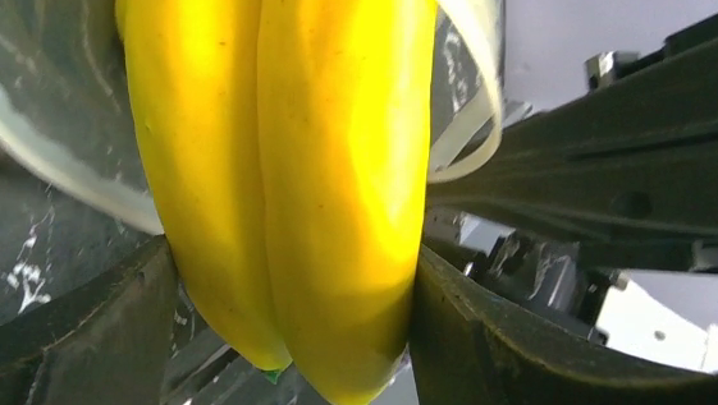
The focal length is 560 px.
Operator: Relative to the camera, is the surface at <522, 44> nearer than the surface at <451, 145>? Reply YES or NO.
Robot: NO
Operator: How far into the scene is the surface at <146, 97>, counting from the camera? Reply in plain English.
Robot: Relative to the camera, the surface at <146, 97> sits at a depth of 11.0 centimeters.
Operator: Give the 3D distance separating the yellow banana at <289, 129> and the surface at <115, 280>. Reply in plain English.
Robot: The surface at <115, 280> lies at a distance from the yellow banana at <289, 129> of about 4.6 centimeters.
